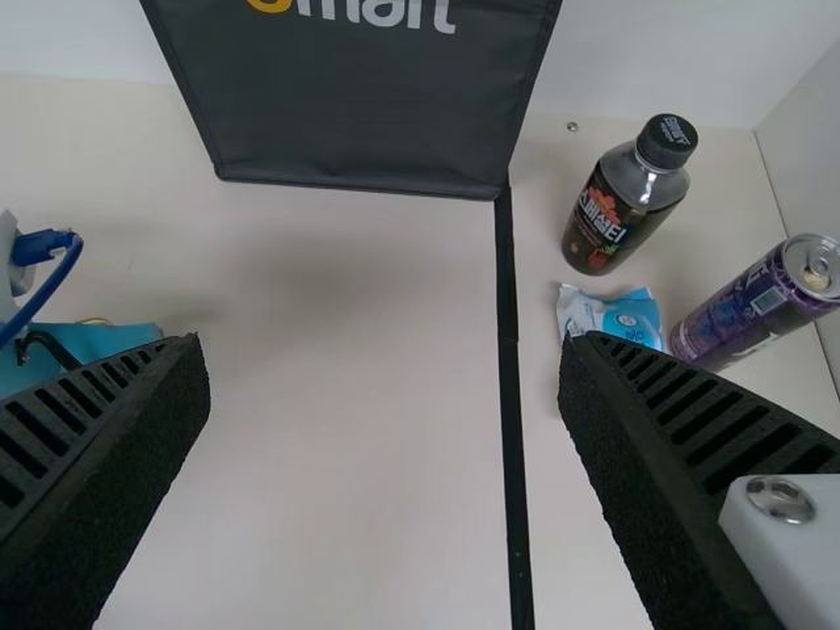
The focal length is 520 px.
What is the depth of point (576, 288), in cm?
47.9
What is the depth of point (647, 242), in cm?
53.5
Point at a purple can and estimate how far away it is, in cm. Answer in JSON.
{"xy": [755, 309], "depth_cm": 37.9}
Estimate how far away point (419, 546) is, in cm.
39.7
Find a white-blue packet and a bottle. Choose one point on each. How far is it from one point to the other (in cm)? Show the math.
White-blue packet: at (617, 316), depth: about 42.9 cm
Bottle: at (628, 196), depth: about 40.8 cm
Difference across the image: about 9.6 cm
Depth difference = 42.9 - 40.8 = 2.1 cm
Total distance = sqrt(difference across the image^2 + depth difference^2) = sqrt(9.6^2 + 2.1^2) = 9.8 cm
